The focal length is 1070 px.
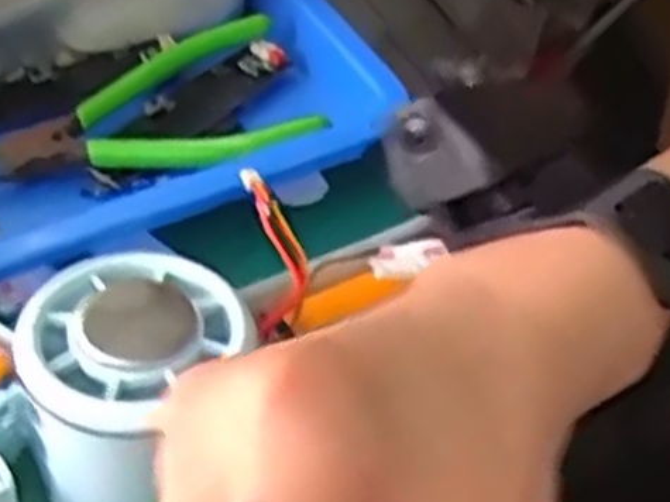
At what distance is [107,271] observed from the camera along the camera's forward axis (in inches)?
10.72

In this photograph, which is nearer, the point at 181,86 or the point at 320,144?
the point at 320,144

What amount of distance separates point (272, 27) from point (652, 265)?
0.20 meters

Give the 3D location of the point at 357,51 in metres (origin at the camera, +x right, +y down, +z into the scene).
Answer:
(0.008, -0.074, 0.393)

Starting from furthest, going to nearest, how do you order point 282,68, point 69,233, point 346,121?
point 282,68 > point 346,121 > point 69,233

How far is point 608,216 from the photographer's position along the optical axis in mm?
277

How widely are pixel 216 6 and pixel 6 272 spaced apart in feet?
0.51

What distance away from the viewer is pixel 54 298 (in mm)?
262

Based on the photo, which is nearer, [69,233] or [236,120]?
[69,233]

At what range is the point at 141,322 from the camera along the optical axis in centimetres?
25.9

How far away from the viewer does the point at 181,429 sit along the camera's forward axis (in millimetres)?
200

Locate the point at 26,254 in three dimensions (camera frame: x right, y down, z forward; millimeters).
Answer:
(-96, 1, 326)

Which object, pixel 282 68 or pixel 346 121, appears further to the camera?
pixel 282 68

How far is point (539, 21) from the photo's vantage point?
829 mm

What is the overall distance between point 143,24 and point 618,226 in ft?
0.72

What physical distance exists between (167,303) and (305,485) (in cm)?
9.5

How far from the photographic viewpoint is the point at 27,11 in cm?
38.7

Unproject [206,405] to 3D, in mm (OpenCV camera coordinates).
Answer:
(-24, 29, 200)

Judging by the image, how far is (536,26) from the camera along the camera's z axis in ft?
2.71

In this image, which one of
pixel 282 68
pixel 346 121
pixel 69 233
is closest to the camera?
pixel 69 233

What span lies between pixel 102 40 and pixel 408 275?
0.580 ft

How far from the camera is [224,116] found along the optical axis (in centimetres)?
39.7

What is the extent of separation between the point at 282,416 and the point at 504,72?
2.190 ft
